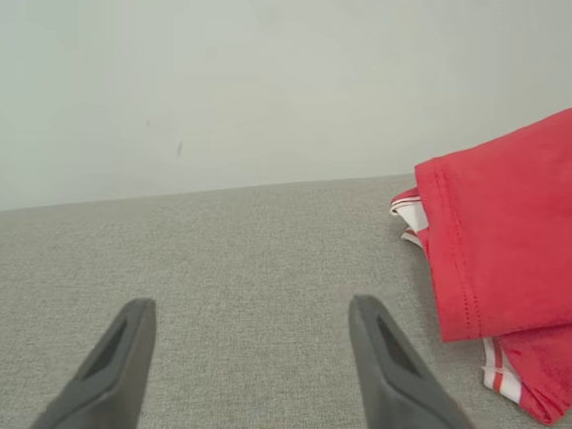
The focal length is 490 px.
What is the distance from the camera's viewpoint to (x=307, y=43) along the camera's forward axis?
60.1 cm

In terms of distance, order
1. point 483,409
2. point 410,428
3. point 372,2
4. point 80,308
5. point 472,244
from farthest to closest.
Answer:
1. point 372,2
2. point 80,308
3. point 472,244
4. point 483,409
5. point 410,428

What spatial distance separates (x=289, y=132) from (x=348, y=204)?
23.9cm

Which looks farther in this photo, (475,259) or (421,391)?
(475,259)

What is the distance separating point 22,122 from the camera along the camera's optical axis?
0.631 metres

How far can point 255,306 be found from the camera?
296 mm

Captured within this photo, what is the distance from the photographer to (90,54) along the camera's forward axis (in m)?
0.601

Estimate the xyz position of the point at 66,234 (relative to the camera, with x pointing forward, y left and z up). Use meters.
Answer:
(0.412, 0.188, -0.017)

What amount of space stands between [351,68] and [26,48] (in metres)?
0.384

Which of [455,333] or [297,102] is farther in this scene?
[297,102]

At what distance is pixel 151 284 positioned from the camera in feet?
1.066

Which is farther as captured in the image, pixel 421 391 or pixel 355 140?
pixel 355 140

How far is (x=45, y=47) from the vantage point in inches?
23.51

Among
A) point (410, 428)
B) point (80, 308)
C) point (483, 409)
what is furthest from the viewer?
point (80, 308)

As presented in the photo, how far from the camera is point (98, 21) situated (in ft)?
1.925

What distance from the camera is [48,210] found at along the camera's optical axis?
18.85 inches

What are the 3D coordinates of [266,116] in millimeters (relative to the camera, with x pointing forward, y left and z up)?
(634, 25, 120)

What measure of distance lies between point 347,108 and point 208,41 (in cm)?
18.2

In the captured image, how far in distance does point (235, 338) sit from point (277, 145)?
1.341 ft

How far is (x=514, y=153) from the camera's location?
30.3 cm

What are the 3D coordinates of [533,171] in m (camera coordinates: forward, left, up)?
(0.286, -0.140, 0.023)

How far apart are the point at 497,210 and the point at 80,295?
0.264 m

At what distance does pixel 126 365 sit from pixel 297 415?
0.160m
